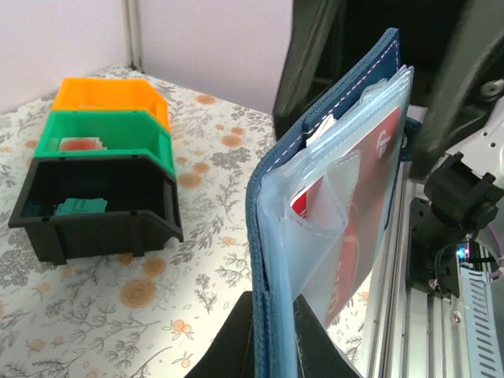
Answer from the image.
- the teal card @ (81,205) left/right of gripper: left
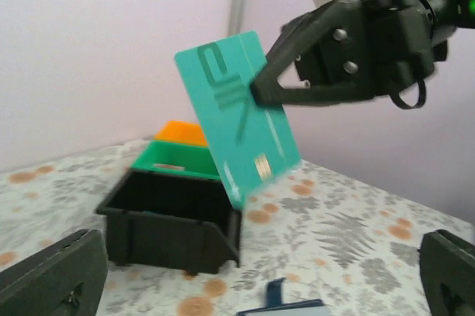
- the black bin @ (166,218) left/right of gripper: left
